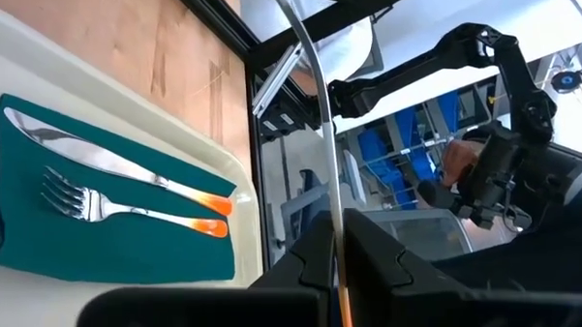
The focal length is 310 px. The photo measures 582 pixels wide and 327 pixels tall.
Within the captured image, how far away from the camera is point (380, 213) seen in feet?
3.921

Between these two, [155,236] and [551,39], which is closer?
[155,236]

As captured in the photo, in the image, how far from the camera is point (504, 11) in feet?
8.238

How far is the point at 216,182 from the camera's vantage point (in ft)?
1.197

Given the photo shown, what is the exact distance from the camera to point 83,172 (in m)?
0.237

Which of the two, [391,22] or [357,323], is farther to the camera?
[391,22]

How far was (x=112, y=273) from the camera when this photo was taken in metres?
0.230

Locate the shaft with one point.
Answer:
[323, 107]

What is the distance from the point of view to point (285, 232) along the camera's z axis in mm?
1363

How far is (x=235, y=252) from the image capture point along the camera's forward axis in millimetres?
371

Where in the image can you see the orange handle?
(346, 312)

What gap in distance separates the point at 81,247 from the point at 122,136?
103mm

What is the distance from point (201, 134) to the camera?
36.3cm

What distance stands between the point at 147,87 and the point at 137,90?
0.018m

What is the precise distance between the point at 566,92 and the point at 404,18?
2311 millimetres

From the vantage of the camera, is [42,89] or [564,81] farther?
[564,81]

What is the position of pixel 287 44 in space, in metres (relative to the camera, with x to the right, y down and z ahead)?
(-0.007, -0.206, 0.548)

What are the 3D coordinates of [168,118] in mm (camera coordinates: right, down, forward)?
(-125, -46, 322)

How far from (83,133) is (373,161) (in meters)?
3.454
